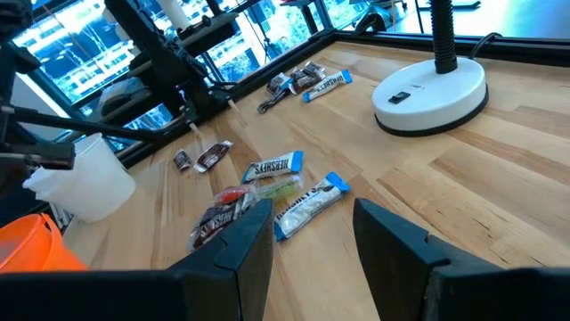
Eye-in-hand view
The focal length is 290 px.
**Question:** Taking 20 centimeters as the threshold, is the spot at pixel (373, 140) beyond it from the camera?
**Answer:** yes

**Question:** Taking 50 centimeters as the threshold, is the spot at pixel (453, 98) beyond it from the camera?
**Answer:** no

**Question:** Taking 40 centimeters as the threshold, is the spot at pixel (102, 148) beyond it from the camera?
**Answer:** yes

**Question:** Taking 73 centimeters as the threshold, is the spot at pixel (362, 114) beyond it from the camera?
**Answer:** no

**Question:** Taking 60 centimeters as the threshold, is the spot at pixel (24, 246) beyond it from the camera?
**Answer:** no

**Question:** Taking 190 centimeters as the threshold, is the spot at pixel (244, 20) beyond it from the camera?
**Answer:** yes

